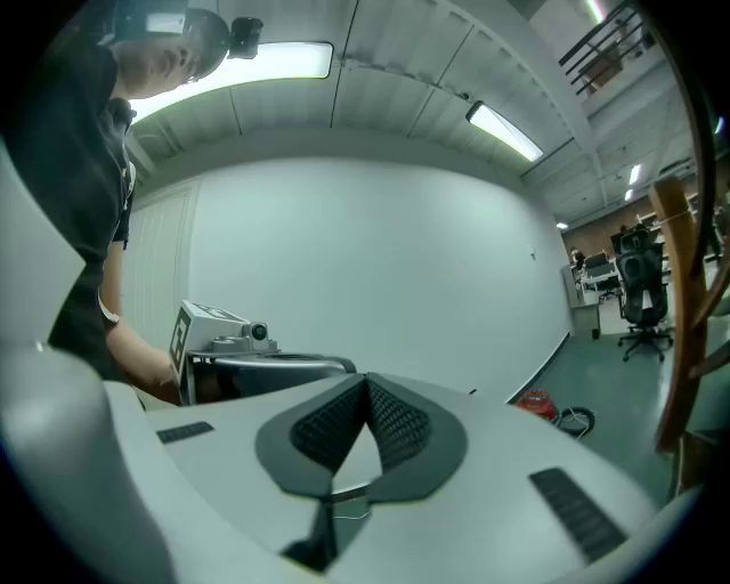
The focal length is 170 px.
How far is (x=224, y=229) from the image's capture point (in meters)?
0.770

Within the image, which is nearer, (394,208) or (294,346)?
(294,346)

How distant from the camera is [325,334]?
0.828 meters

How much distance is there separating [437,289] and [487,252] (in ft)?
2.223

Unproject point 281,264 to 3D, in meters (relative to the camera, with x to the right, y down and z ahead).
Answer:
(-0.433, -0.131, 0.828)

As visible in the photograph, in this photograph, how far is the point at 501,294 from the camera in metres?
1.209

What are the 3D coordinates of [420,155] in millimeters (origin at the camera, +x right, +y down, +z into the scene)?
(496, -1205, 1278)

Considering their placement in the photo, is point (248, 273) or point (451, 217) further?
point (451, 217)

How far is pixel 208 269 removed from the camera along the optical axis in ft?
2.350

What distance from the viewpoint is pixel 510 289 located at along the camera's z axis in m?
1.258

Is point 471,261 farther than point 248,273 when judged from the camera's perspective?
Yes

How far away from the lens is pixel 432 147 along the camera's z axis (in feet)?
4.483

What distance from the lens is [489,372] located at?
1.050 metres

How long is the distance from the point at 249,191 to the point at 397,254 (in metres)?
0.991

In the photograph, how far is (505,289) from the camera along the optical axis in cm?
123.8

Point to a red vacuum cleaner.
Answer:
(534, 402)

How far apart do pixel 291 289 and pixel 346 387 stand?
81.3cm

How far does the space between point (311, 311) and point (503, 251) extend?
1.688 m
